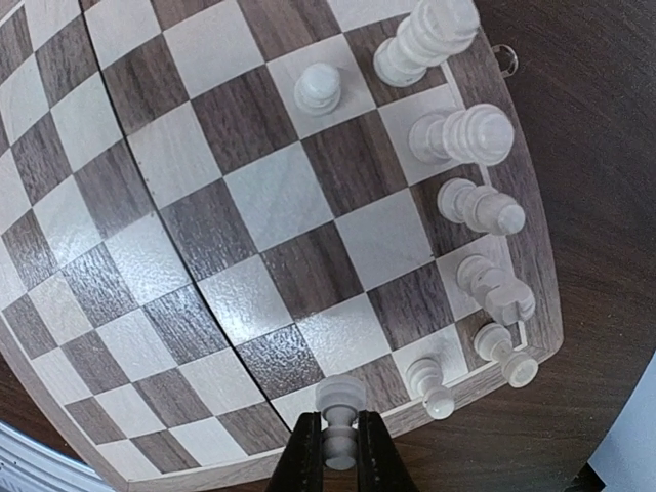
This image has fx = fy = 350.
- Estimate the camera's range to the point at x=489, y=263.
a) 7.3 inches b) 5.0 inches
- b) 5.0 inches
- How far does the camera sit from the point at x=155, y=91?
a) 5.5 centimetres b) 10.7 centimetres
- b) 10.7 centimetres
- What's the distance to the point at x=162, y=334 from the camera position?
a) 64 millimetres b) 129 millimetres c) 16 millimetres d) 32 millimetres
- b) 129 millimetres
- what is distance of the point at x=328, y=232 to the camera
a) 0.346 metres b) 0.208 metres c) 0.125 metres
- c) 0.125 metres
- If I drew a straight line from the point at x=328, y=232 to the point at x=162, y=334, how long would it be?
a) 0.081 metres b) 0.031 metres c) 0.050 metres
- a) 0.081 metres
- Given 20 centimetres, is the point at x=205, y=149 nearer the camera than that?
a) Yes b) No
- a) Yes
